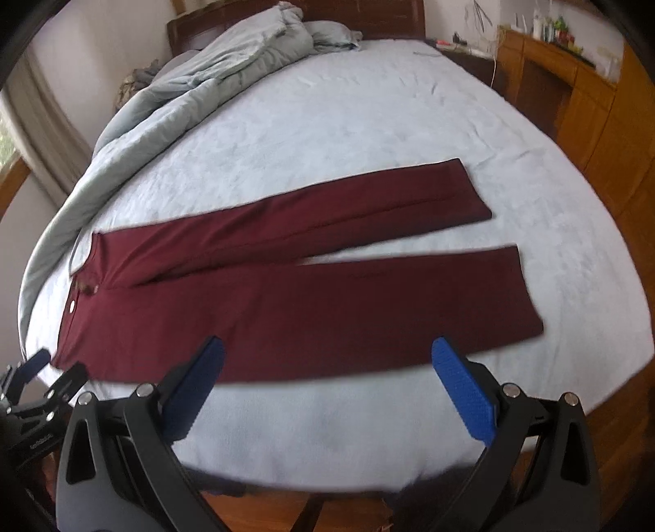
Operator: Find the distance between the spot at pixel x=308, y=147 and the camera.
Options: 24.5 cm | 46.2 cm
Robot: 46.2 cm
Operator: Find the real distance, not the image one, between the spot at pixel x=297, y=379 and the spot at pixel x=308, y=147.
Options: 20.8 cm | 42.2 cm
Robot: 42.2 cm
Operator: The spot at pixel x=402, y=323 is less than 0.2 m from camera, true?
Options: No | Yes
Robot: No
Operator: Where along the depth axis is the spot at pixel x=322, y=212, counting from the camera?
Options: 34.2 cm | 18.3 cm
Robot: 34.2 cm
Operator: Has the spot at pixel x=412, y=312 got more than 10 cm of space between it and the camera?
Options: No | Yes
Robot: Yes
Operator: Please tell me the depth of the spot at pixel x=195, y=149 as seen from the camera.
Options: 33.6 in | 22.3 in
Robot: 22.3 in
